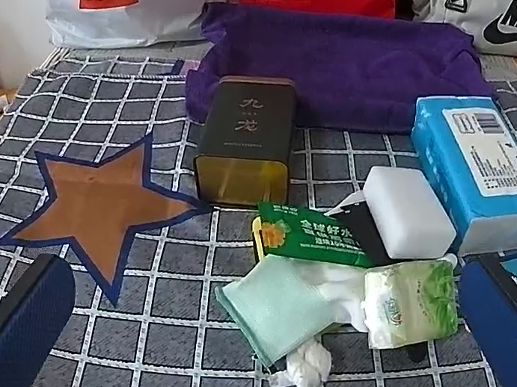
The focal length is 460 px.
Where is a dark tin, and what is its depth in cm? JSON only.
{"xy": [246, 140], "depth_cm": 38.3}
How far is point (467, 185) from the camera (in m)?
0.353
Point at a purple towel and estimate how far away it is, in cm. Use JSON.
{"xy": [336, 72], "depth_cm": 57.1}
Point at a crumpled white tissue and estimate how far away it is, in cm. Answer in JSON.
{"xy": [306, 367], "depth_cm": 27.3}
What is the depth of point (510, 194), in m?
0.342
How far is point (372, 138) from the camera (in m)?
0.482
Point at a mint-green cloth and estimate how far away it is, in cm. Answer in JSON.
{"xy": [280, 304], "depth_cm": 29.5}
